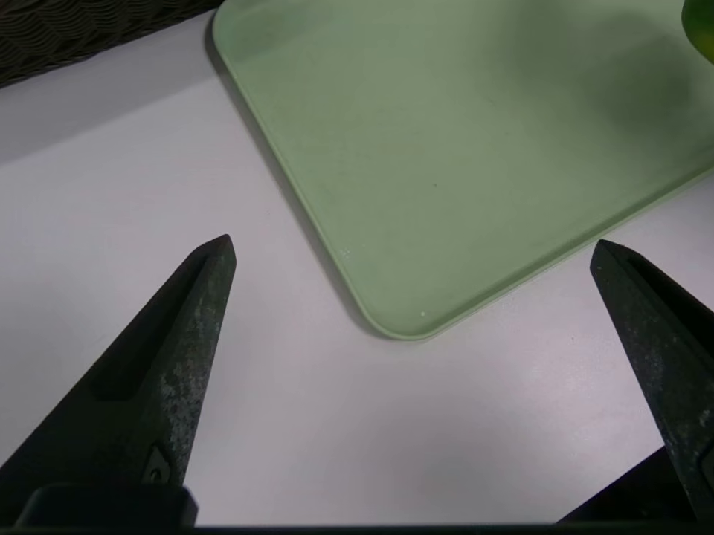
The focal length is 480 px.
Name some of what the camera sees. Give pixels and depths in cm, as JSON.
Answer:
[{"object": "dark basket", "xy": [13, 44], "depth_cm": 27.1}]

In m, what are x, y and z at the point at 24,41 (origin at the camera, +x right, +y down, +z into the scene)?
(-0.186, -0.127, 0.275)

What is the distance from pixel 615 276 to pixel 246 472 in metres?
0.247

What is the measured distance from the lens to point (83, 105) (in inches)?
12.72

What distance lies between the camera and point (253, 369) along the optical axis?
298 mm

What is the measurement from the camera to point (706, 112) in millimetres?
360

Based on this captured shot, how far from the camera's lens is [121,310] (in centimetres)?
29.9

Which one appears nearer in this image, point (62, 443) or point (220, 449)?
point (62, 443)

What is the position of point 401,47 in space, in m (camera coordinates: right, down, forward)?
(0.033, -0.161, 0.349)

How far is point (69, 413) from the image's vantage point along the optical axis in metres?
0.073

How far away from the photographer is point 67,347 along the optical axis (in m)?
0.292

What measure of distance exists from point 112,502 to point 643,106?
41.6cm

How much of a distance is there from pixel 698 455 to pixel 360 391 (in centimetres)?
23.1

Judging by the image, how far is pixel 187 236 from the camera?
311 millimetres

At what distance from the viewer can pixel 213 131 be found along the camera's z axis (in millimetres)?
327

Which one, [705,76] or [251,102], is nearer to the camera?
[251,102]

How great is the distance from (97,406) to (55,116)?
1.038 ft

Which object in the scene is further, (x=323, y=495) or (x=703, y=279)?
(x=703, y=279)
